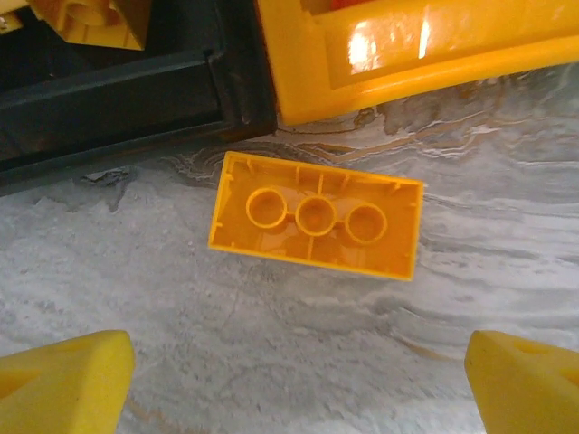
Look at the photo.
From the lens, the spot at <506, 192> is about 13.4 cm away.
The Euclidean distance from the black bin at pixel <109, 99> to the yellow-orange bin at pixel <407, 54> measures 8.6 cm.
Relative to the camera, the spot at <295, 377> sits at a depth of 12.6 cm.
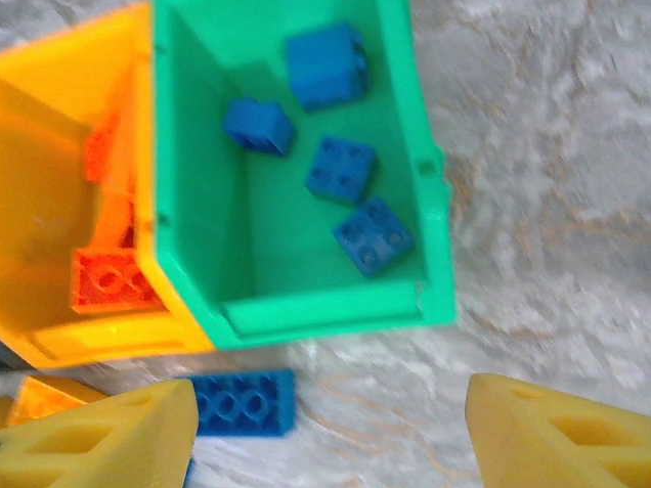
From the lens, the green container at pixel <434, 203> is about 14.4 cm away.
The Euclidean distance from the green container at pixel <434, 203> to the spot at <312, 281> measures 10.3 cm.
Relative to the camera, the spot at <295, 442> sits at a depth of 21.7 cm.
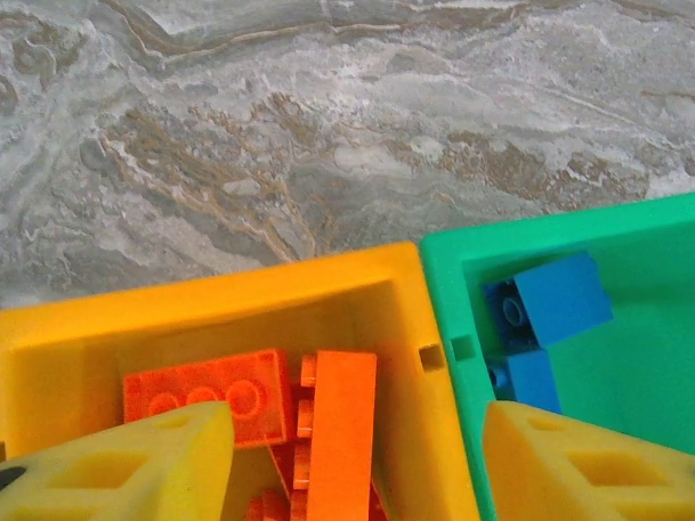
From the lens, the green bin at pixel <460, 258> is about 13.4 cm away.
The Euclidean distance from the green bin at pixel <460, 258> to the yellow-orange bin at pixel <209, 298> measures 7.3 cm.
Relative to the camera, the spot at <25, 496> sits at a depth of 5.8 cm.
